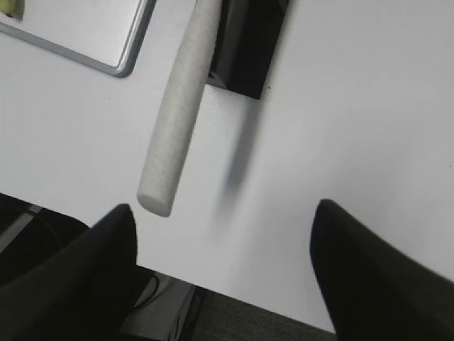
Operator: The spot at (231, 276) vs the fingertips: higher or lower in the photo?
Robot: In the photo, the spot at (231, 276) appears lower than the fingertips.
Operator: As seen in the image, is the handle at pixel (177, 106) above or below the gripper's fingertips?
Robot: In the image, the handle at pixel (177, 106) is above the gripper's fingertips.
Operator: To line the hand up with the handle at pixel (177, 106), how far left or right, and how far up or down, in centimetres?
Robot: Go 2.2 cm to the left and 2.4 cm up.
